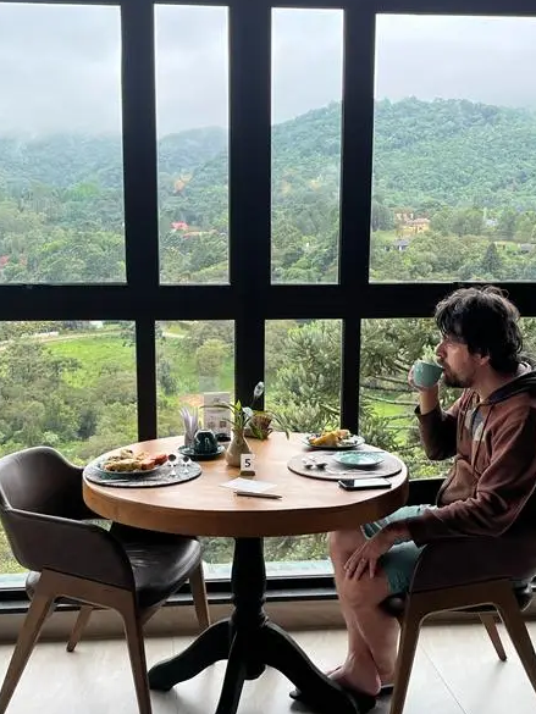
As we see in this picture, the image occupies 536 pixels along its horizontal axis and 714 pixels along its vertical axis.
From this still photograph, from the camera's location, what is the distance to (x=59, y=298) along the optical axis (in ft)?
9.99

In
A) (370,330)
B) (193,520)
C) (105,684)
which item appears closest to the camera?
(193,520)

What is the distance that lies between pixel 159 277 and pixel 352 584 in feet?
4.25

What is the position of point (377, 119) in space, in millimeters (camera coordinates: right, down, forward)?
(393, -851, 3158)

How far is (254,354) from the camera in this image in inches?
124

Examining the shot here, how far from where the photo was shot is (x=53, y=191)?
3035mm

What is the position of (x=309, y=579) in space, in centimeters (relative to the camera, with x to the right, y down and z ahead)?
(16, 86, 327)

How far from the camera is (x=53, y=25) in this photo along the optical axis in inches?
118

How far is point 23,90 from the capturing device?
300cm

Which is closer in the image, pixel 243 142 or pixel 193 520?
pixel 193 520

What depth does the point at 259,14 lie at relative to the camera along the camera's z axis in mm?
3045

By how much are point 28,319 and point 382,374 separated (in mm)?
1312

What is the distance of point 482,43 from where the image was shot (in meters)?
3.19

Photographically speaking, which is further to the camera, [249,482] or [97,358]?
[97,358]

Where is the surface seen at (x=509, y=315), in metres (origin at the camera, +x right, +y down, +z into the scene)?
(0.69, -0.12, 2.48)

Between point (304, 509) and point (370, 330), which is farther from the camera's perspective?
point (370, 330)

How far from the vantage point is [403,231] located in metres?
3.22

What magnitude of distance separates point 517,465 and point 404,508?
564 millimetres

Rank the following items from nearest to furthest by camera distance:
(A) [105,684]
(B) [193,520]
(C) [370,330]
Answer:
1. (B) [193,520]
2. (A) [105,684]
3. (C) [370,330]

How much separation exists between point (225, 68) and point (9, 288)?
42.6 inches

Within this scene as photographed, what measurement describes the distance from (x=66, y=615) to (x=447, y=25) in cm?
255

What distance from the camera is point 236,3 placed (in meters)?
3.04

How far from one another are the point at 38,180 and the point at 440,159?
145 cm
